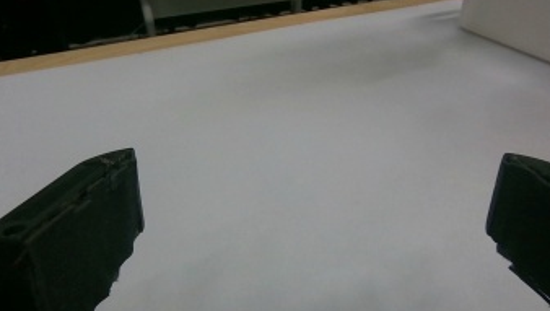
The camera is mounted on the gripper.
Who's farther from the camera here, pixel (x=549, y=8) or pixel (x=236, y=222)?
Pixel (x=549, y=8).
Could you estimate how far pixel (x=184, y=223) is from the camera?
0.200 metres.
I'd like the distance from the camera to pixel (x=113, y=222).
0.077 metres.
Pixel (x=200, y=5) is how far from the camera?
1.685 metres.
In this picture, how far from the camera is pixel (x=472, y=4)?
0.409 metres.
